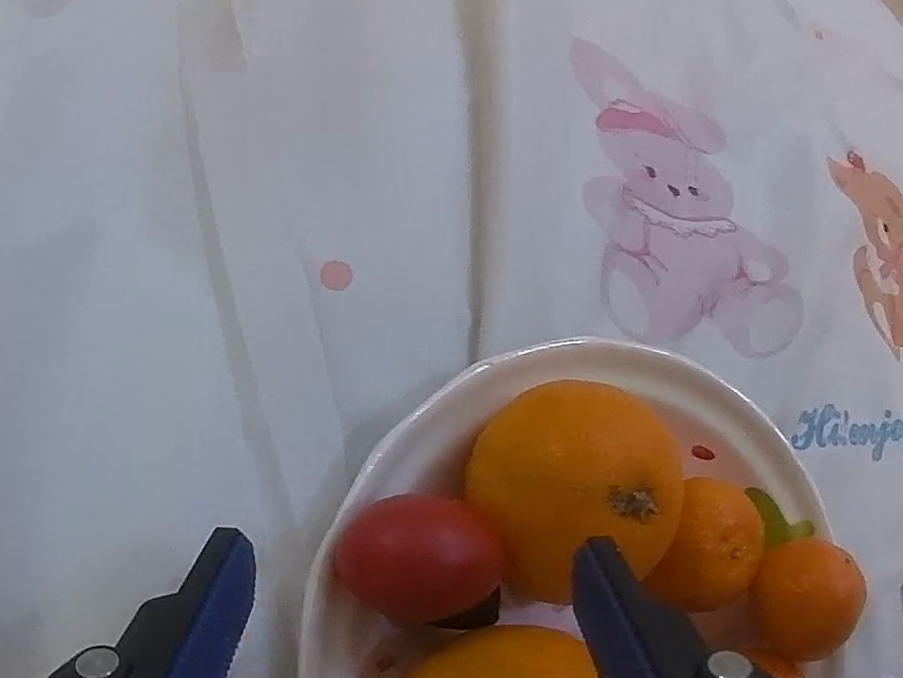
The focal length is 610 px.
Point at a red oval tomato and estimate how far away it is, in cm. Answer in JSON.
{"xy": [415, 559], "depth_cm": 13.5}
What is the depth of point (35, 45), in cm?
15.1
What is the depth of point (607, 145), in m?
0.236
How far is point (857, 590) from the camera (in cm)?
15.7
